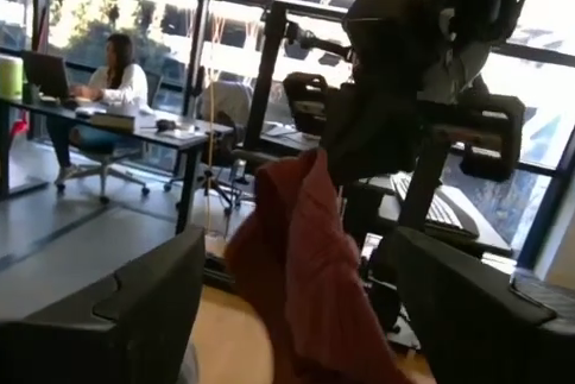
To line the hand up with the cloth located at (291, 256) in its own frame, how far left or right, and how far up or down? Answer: right: 0.4 cm and down: 6.6 cm
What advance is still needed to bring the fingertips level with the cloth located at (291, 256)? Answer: 10.1 cm
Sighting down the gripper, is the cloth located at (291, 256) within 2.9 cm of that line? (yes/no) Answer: no
